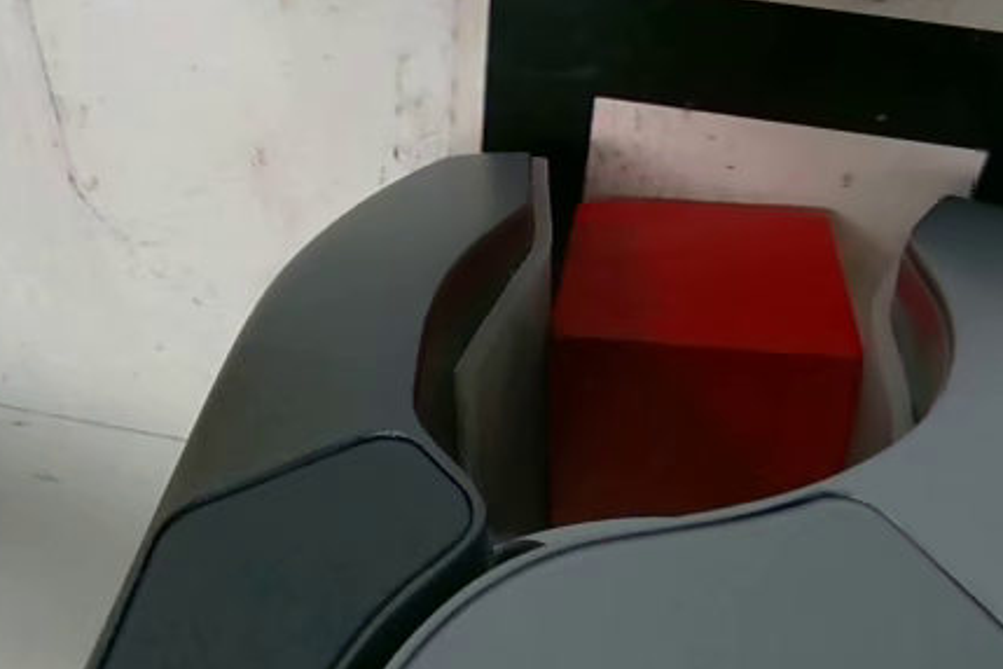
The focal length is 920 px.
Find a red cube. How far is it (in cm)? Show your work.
Pixel: (704, 330)
Endpoints: (552, 361), (861, 361)
Span in the image = 861 − 552 = 309 px
Physical span ≈ 3.8 cm
Depth = focal length × physical span / span in the image = 920 × 3.8 / 309 = 11.3 cm
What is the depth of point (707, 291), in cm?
12.4
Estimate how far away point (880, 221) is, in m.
0.147
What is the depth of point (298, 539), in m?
0.069
